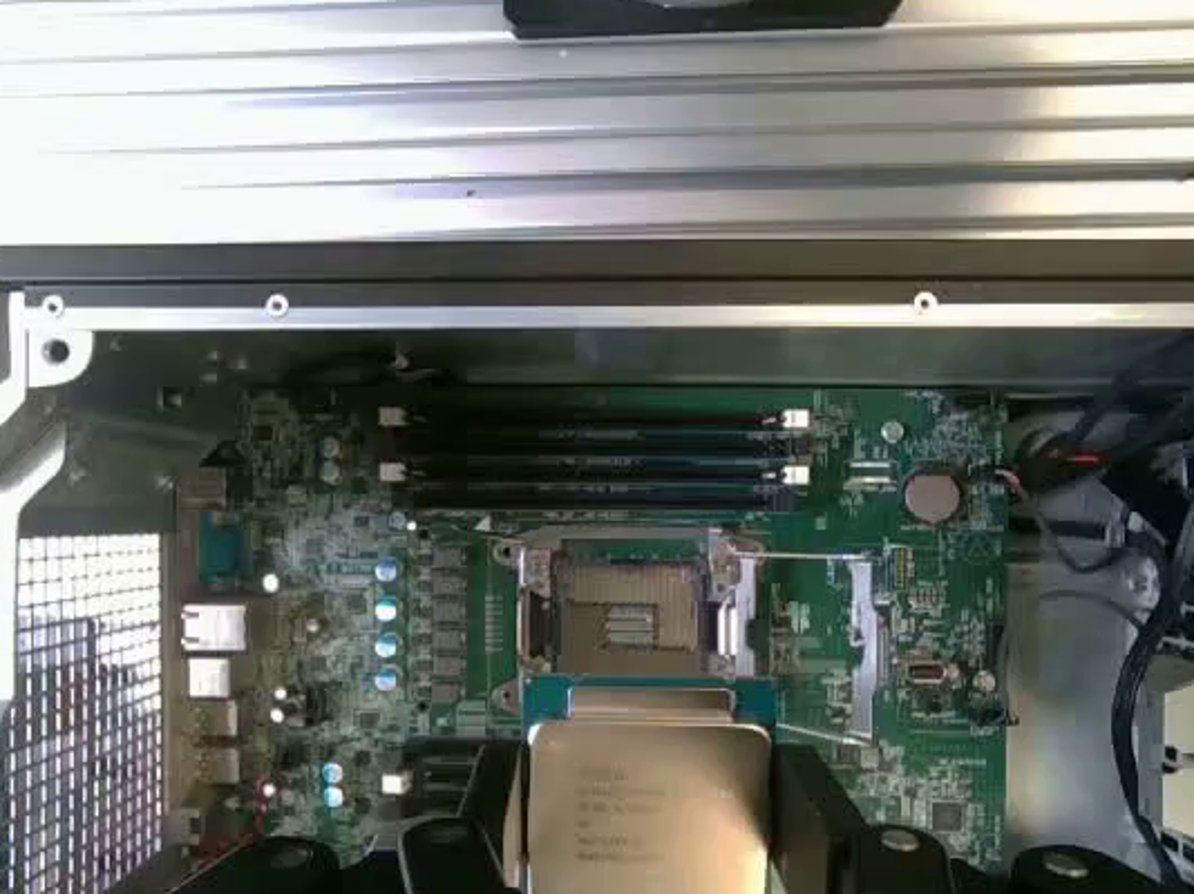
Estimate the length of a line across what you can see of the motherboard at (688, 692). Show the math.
Actual size ~ 28.9 cm
Opposite edges: (229, 687), (1002, 697)
Size in pixels = sqrt((1002 - 229)**2 + (697 - 687)**2) = 773 px
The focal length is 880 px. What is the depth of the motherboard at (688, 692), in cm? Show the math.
Distance from the camera = focal length * actual size / size in pixels = 880 * 28.9 / 773 = 32.9 cm
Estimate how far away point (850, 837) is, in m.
0.107
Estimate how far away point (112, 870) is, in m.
0.272
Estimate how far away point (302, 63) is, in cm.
36.4
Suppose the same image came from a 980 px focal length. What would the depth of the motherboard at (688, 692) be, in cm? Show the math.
Distance from the camera = focal length * actual size / size in pixels = 980 * 28.9 / 773 = 36.6 cm
